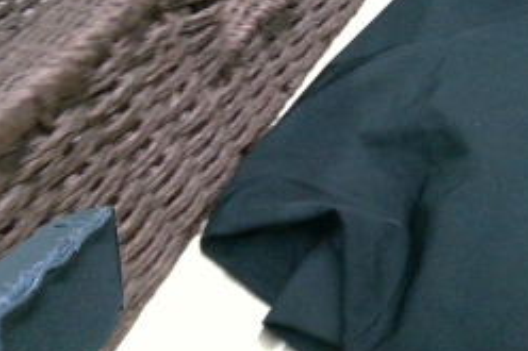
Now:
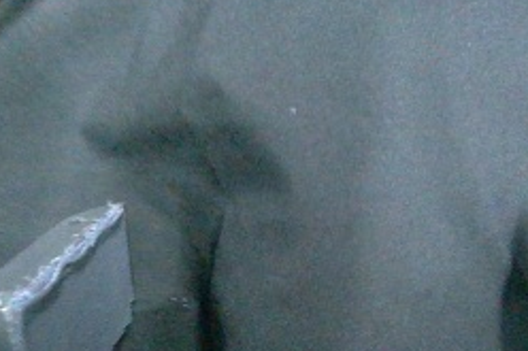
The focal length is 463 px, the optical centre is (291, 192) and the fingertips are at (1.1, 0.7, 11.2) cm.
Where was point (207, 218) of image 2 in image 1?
[420, 180]
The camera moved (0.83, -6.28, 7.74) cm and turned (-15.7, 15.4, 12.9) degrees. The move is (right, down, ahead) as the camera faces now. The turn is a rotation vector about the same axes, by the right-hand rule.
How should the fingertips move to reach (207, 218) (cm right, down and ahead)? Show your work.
Same point in image 1: (420, 180)
Lens distortion: small
Corrected for the turn = (420, 180) rotated by (15.7, -15.4, -12.9) degrees = (275, 37)
Shift in y = 37 - 218 = -181 px
Pixels from centre = 37 - 192 = -155 px
Depth = (focal length × move down - pixels from centre × move ahead) / shift = (463 × (-6.28) - (-155) × 7.74) / (-181) = (-2907.64 - (-1199.7)) / (-181) = -1707.94 / (-181) = 9.4 cm
Right of the camera = (x - centre x) × depth / focal length = (207 - 291) × 9.4 / 463 = -1.7 cm
Down from the camera = (y - centre y) × depth / focal length = (218 - 192) × 9.4 / 463 = 0.5 cm
Offset = (right, down, depth) - fingertips = (-1.7, 0.5, 9.4) - (1.1, 0.7, 11.2) = (-2.8, -0.2, -1.8) cm
Would closing now pinch that exact spot? maybe
